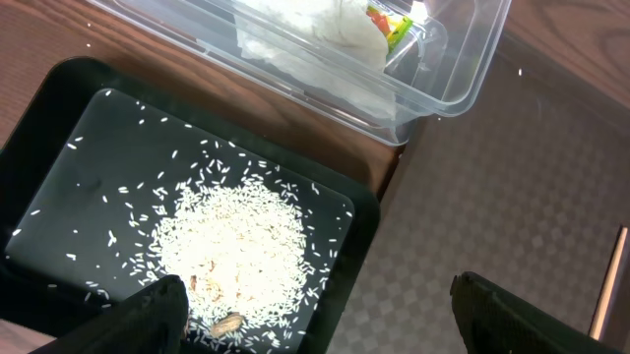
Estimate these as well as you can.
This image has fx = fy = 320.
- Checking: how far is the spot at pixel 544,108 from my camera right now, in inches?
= 13.6
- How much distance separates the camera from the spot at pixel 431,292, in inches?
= 12.0
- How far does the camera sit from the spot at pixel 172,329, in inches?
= 3.6
